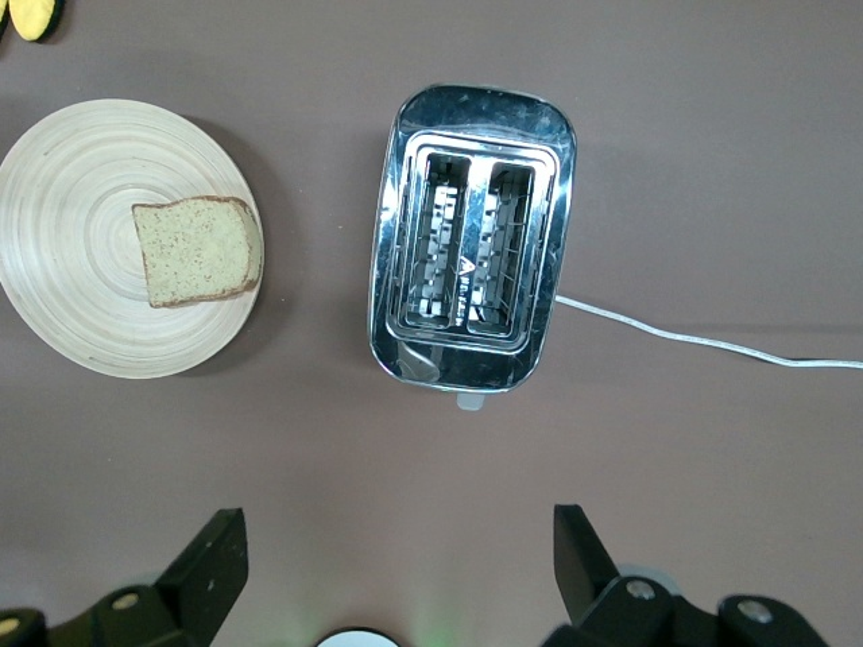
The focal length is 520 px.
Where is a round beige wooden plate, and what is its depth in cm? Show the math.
Pixel: (97, 158)
Edges: (130, 101), (130, 378)
Apparent size = 378 − 101 = 277 px
Physical size ≈ 30.1 cm
Depth = focal length × physical size / apparent size = 520 × 30.1 / 277 = 56.5 cm
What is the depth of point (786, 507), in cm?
65.7
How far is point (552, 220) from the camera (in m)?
0.425
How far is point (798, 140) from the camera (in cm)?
57.7
